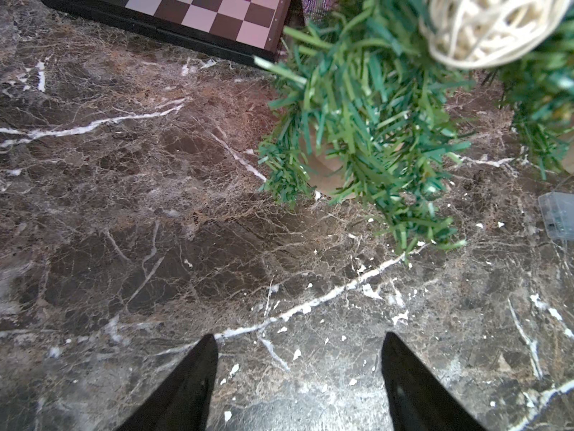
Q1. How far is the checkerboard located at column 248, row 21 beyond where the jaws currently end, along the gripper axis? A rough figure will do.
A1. Approx. 29 cm

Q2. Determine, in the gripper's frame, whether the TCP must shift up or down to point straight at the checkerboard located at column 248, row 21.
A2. Up

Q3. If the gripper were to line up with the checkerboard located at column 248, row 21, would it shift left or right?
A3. Left

